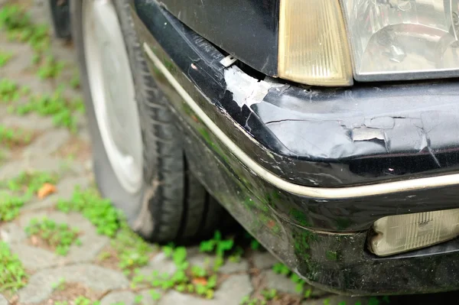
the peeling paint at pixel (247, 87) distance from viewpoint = 1.50m.
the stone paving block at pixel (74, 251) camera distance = 2.07m.
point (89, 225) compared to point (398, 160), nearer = Point (398, 160).
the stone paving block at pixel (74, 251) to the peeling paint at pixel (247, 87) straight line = 0.77m.
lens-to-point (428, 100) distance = 1.45m.
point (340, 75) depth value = 1.45m.
